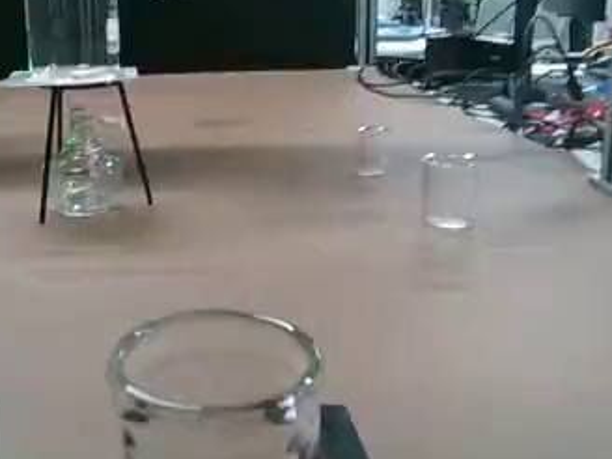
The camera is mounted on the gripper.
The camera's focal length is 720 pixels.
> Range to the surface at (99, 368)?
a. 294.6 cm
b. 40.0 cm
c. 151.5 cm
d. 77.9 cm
b. 40.0 cm
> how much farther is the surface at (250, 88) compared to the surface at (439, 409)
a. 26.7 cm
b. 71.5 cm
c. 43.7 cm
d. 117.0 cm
d. 117.0 cm
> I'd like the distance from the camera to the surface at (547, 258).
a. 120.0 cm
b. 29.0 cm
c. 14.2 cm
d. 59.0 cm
d. 59.0 cm
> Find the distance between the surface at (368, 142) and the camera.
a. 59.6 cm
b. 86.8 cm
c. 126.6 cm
b. 86.8 cm
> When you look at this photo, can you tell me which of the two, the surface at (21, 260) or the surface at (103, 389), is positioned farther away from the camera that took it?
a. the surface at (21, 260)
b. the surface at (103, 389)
a. the surface at (21, 260)
